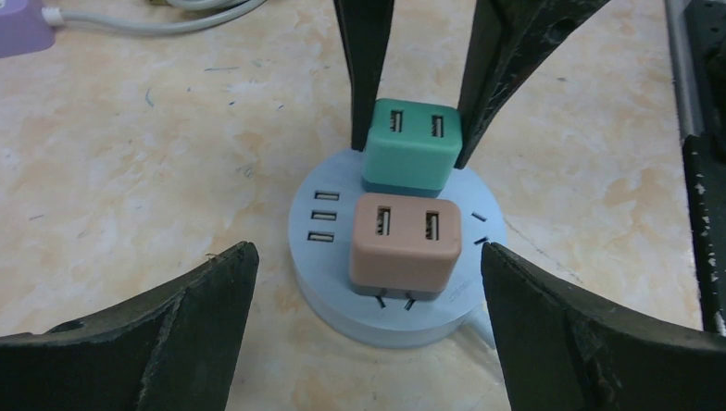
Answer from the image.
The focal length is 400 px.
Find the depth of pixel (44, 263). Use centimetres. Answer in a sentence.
From where the picture was taken, pixel (44, 263) is about 21.1 centimetres away.
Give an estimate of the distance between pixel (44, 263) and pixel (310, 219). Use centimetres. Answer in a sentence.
The 3D distance between pixel (44, 263) and pixel (310, 219) comes to 14.5 centimetres.
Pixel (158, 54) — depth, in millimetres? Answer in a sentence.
From the lens, pixel (158, 54) is about 306 millimetres away.
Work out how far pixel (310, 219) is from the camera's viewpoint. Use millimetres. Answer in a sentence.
Seen from the camera, pixel (310, 219) lies at a depth of 198 millimetres.
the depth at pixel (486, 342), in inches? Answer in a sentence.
Pixel (486, 342) is at a depth of 7.6 inches.
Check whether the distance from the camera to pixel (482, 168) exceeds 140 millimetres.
Yes
